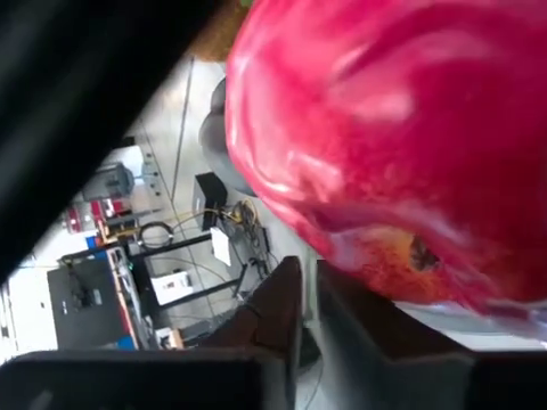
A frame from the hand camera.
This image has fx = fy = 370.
How much greater is the camera distance to the point at (104, 227) than to the point at (202, 335)? Measure in m.
1.86
The point at (104, 227) is how far from the point at (7, 320)? Measure in m.
1.84
Distance from camera to the point at (163, 130) minus distance to the point at (180, 306): what is it? Measure in m.
0.72
Quick one: depth of the point at (130, 301)? Measure in m.
2.91
depth of the point at (390, 303)
Measure in m.
0.08
How far back from the lens is the point at (7, 320)? Measure in m.
2.94
